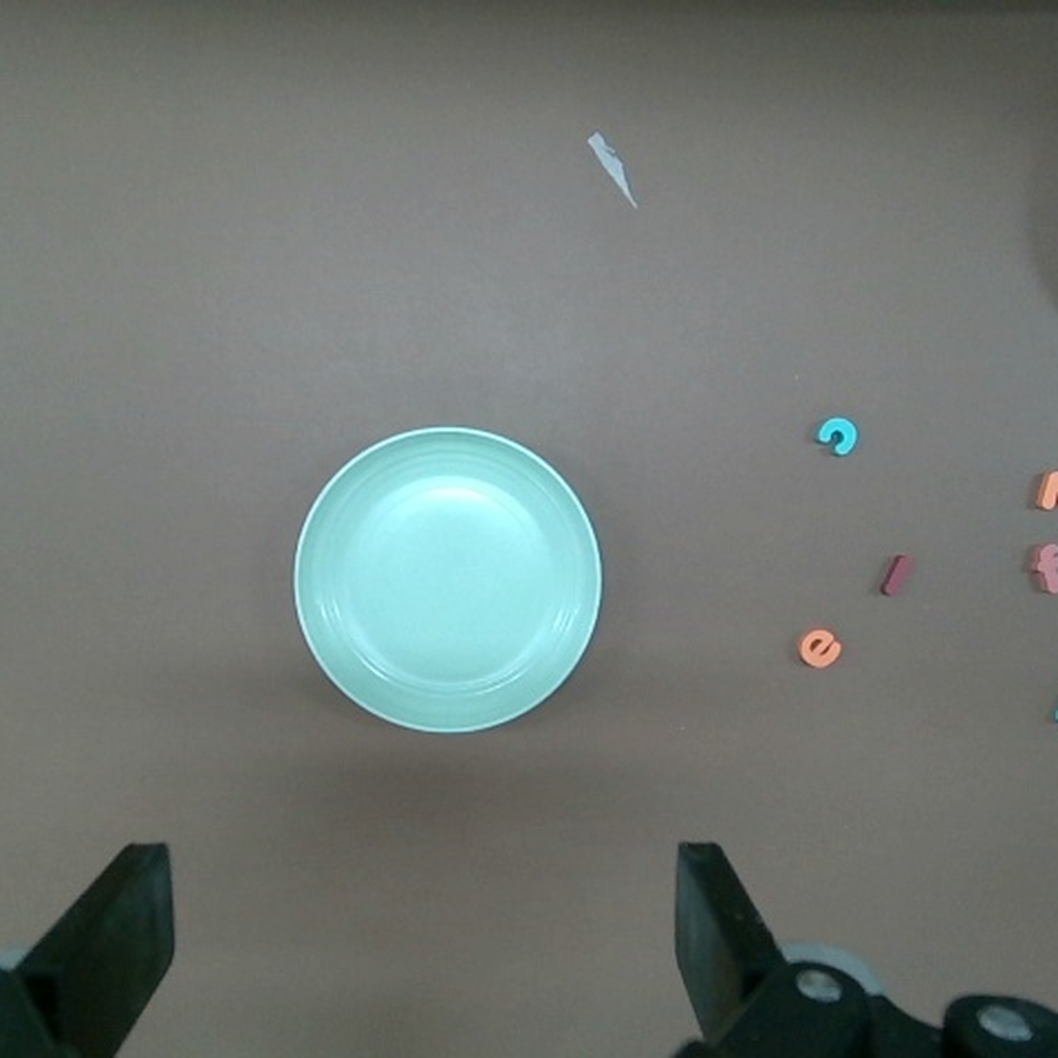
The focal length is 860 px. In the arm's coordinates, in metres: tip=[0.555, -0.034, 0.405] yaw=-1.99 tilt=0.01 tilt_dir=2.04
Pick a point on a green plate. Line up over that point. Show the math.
Green plate: at (446, 574)
Where the gripper would land: (469, 575)
Offset right in the image ≈ -0.015 m
Offset up in the image ≈ 0.001 m
Image right, in the arm's axes = (cos(yaw), sin(yaw)) = (cos(-1.99), sin(-1.99)) = (-0.407, -0.913)
Image up, in the arm's axes = (-sin(yaw), cos(yaw)) = (0.913, -0.407)
Move = offset right * image right + offset up * image up = -0.015 * (-0.407, -0.913) + 0.001 * (0.913, -0.407) = (0.007, 0.013) m
Goal = tip + move = (0.555, -0.034) + (0.007, 0.013) = (0.562, -0.021) m
Distance to move = sqrt(0.007^2 + 0.013^2) = 0.015 m
Already lined up (within 0.02 m)? 0.015 < 0.02, so yes
